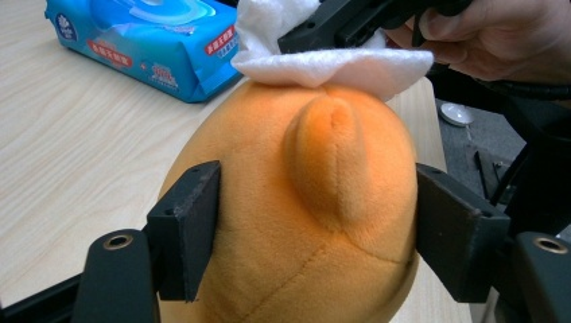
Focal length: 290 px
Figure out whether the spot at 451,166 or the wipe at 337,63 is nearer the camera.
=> The wipe at 337,63 is closer to the camera.
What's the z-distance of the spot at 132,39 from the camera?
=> Approximately 264 mm.
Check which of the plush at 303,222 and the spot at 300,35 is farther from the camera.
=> the spot at 300,35
